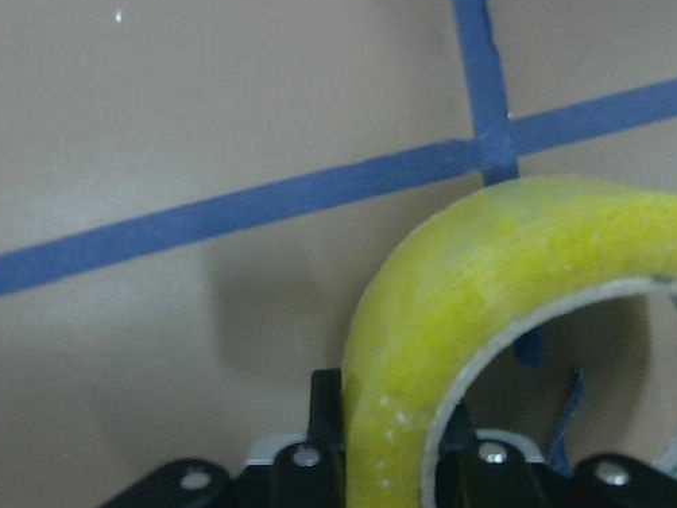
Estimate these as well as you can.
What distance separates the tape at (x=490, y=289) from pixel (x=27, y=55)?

roughly 12.1 cm

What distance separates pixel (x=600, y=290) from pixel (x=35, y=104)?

roughly 13.3 cm

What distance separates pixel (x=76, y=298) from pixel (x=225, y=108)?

roughly 6.2 cm

